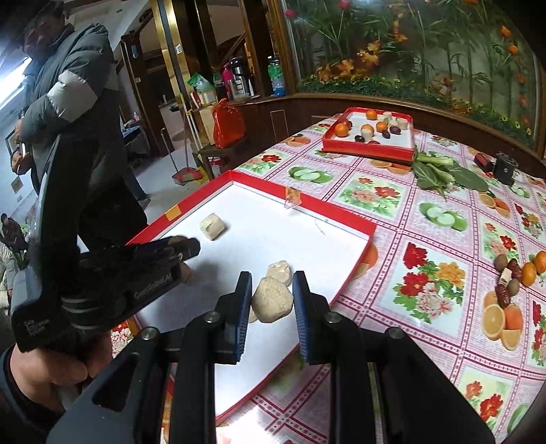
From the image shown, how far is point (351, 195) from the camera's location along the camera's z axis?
304 millimetres

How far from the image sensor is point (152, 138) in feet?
9.842

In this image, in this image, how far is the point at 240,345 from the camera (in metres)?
0.073

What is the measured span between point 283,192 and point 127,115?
16.221ft

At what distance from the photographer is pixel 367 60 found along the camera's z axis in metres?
0.834

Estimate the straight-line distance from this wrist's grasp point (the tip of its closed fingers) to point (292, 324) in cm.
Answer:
7.5

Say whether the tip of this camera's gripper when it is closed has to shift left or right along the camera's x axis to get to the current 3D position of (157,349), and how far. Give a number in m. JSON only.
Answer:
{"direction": "left", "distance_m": 0.042}

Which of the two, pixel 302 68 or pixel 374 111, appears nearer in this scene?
pixel 374 111

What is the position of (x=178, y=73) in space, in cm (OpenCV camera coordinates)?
(-93.0, -152.6, 156.2)

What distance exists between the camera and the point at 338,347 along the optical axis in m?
0.062

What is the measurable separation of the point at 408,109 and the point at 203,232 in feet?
3.989

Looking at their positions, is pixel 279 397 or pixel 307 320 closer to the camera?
pixel 307 320

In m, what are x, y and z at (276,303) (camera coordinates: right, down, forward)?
(0.003, 0.044, 0.114)

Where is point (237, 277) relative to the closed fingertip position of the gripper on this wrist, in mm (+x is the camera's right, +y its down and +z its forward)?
(-37, 21, 95)

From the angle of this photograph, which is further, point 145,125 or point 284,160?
point 145,125

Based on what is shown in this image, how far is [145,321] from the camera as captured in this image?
19.3 cm

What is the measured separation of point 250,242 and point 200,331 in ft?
0.635

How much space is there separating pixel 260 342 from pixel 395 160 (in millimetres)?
389

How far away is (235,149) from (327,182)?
1.165 meters

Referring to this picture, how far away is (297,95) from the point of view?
48.44 inches

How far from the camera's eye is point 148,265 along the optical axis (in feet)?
0.363

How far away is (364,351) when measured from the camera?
0.058 meters

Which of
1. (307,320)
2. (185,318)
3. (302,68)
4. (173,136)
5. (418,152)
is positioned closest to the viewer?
(307,320)

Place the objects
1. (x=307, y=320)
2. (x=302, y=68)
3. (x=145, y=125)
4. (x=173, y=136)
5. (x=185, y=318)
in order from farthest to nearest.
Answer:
1. (x=173, y=136)
2. (x=145, y=125)
3. (x=302, y=68)
4. (x=185, y=318)
5. (x=307, y=320)

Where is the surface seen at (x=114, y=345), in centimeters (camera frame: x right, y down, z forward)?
(-18.7, 14.5, 16.9)

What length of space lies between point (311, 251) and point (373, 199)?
139mm

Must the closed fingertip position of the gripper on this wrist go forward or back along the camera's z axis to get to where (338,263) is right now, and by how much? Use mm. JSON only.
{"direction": "forward", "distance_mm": 88}
